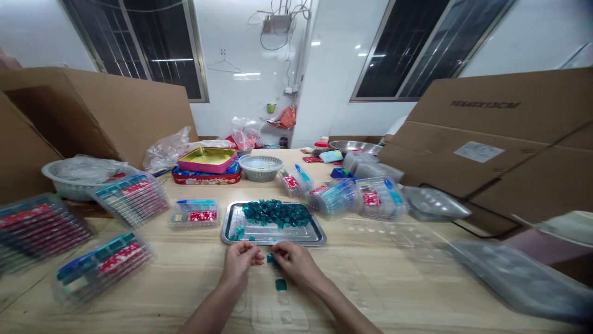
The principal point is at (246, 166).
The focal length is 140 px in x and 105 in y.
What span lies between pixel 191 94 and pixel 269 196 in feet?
6.898

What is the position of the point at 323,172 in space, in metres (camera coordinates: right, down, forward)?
(0.450, 0.045, 0.851)

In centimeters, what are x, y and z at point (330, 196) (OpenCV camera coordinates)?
(27.3, 13.0, 47.6)

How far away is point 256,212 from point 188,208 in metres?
0.235

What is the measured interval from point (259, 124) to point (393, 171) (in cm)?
76.3

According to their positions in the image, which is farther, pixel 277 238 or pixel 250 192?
pixel 250 192

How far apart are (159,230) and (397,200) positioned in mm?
771

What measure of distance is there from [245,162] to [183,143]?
0.353 m

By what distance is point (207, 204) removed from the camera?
0.496 m

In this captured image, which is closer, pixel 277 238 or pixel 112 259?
pixel 112 259

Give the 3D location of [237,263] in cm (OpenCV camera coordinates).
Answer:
(-1.8, 25.2, 28.6)

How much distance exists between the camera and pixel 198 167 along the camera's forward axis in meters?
0.691

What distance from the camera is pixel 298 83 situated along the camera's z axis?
154.3 centimetres

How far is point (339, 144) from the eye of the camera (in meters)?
1.161

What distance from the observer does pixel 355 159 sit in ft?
2.586

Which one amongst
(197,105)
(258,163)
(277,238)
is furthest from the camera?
(197,105)

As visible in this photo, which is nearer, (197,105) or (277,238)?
(277,238)

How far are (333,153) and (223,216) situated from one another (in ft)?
2.802

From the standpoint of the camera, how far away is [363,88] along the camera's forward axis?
1.931 metres

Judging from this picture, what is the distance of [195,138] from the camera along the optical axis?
123.0cm

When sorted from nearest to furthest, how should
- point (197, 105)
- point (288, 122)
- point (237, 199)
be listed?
point (237, 199), point (288, 122), point (197, 105)

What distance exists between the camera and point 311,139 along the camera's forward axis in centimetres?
186.5

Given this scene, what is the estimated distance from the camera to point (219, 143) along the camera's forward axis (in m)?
0.820
